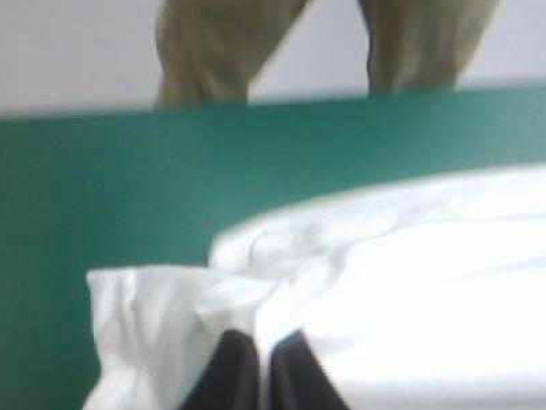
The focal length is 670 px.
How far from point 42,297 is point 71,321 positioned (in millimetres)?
25

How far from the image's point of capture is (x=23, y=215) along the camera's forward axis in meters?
0.43

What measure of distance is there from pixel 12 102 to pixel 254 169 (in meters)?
1.27

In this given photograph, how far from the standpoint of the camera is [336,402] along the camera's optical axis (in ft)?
0.30

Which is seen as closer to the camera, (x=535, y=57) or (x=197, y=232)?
(x=197, y=232)

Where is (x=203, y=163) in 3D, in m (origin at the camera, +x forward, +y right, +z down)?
(0.465, -0.049, -0.029)

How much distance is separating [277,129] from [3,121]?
19.6 cm

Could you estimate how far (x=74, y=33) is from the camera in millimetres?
1727

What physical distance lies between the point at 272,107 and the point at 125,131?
109 millimetres

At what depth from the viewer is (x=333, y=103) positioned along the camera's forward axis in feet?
1.66

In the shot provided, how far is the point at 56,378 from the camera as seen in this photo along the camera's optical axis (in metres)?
0.36

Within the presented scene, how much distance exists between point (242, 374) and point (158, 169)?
0.37m

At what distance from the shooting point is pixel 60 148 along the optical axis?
47.0cm

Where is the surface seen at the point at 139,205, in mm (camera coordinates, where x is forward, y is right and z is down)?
(438, -88, 0)

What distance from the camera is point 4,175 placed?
0.45 meters

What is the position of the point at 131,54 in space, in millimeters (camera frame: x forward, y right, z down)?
(1682, -356, -378)

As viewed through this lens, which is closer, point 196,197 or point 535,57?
point 196,197

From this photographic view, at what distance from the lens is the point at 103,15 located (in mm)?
1772

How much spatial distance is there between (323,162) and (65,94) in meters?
1.26

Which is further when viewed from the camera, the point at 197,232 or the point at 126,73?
the point at 126,73

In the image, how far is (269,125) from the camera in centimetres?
49.1
